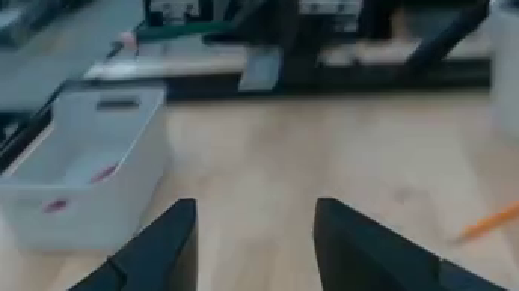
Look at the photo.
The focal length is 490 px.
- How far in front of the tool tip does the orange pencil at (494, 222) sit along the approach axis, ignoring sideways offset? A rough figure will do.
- The orange pencil at (494, 222): 276 millimeters.
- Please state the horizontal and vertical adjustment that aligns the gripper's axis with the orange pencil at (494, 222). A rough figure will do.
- Shift 231 millimeters right and 157 millimeters down.
